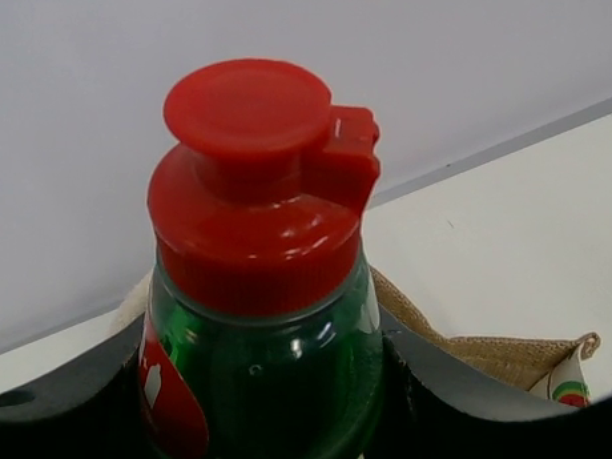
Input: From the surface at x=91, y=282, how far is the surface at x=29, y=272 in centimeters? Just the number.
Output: 5.2
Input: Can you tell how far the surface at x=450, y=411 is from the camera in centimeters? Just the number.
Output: 6.8
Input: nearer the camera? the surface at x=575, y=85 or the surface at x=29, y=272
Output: surface at x=29, y=272
